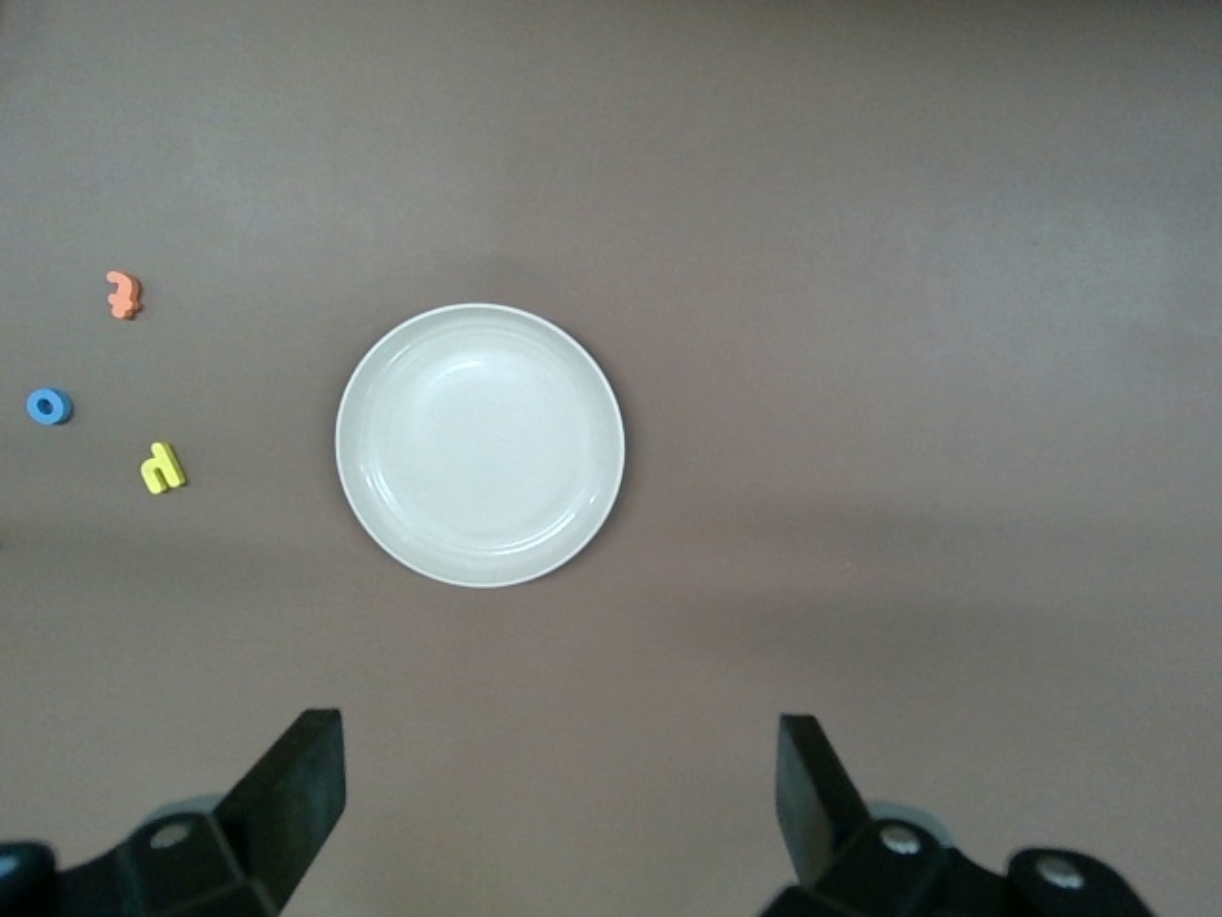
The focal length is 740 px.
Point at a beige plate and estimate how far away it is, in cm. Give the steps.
Location: (480, 446)
Edge pixels: (335, 446), (625, 446)
Apparent span = 625 - 335 = 290 px
Actual span ≈ 20.1 cm
Distance = focal length × actual span / apparent span = 740 × 20.1 / 290 = 51.3 cm
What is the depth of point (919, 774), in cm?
58.3
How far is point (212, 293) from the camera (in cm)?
51.1
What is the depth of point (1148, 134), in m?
0.508
